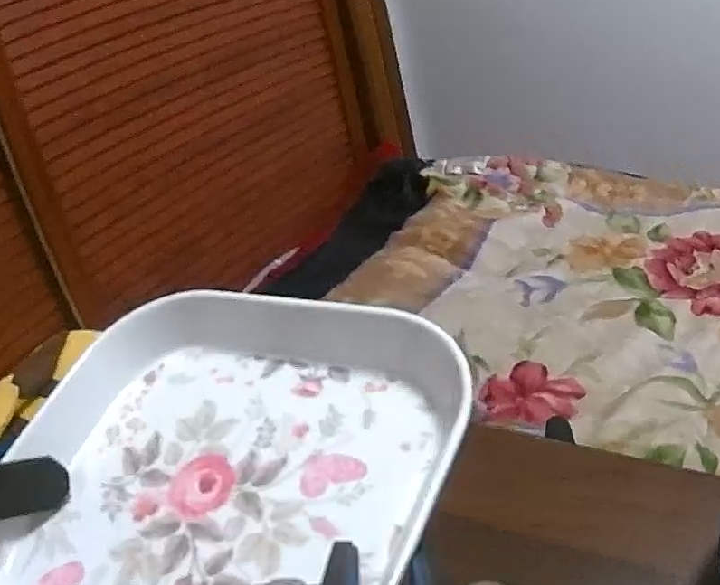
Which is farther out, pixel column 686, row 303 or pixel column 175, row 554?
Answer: Pixel column 686, row 303.
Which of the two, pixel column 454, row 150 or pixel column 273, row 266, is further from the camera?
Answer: It's pixel column 454, row 150.
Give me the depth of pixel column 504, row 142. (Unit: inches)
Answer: About 85.0 in from the camera.
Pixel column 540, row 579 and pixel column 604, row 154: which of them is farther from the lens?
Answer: Pixel column 604, row 154, it's more distant.
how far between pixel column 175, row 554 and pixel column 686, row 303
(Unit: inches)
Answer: roughly 36.3 in
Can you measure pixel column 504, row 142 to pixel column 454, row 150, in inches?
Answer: About 7.6 in, straight-line.
